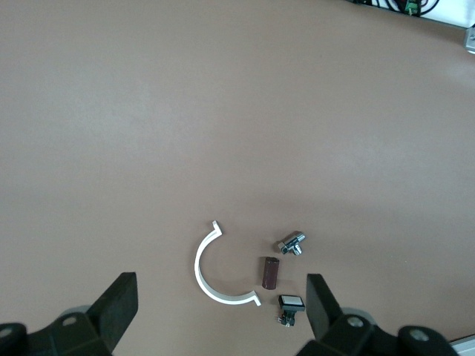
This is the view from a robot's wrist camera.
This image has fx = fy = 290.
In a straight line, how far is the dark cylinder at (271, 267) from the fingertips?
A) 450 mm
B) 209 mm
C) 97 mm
A
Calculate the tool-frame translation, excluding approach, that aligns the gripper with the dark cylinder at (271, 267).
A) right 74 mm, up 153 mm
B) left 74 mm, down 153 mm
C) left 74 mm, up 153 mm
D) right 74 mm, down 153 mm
D
